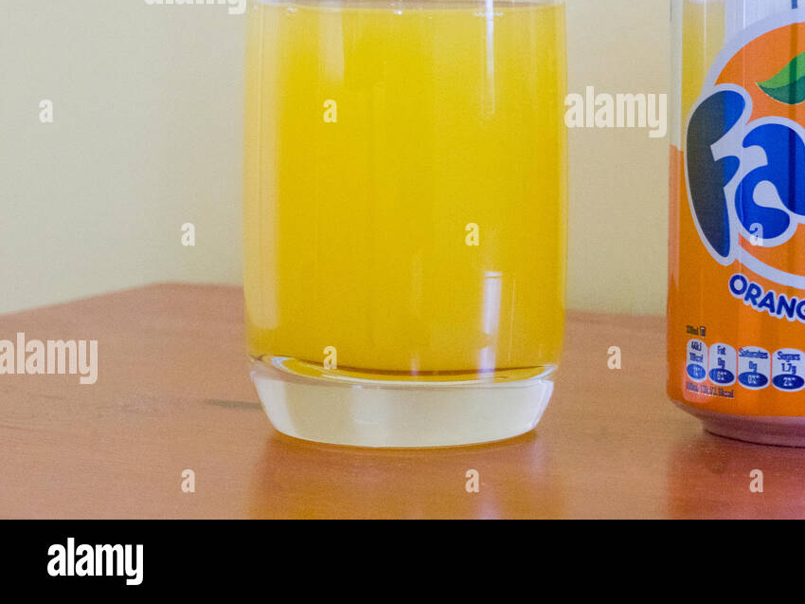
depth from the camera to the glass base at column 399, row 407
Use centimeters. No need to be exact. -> 49 centimeters
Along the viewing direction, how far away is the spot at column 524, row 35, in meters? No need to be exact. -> 0.50 meters
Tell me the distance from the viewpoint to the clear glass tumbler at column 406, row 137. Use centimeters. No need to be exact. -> 49 centimeters
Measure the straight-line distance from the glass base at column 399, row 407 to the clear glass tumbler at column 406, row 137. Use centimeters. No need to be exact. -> 6 centimeters
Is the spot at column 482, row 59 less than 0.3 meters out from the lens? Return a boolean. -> false
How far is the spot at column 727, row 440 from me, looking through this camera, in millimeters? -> 510 millimeters
